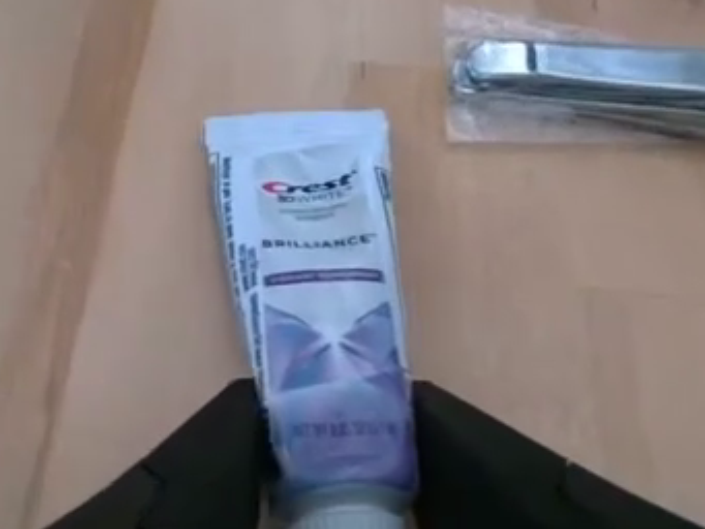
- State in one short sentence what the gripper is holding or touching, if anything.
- The gripper is holding a tube of Crest toothpaste.
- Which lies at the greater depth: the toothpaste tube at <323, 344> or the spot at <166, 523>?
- The toothpaste tube at <323, 344>.
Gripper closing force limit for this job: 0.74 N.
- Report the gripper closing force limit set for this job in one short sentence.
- The gripper closing force limit is 0.74 N.
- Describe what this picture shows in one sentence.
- A white and purple Crest toothpaste tube sits between two black gripper fingers above a light wooden surface, with a shiny metal object in clear plastic at the upper right.
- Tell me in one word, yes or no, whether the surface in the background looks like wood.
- Yes
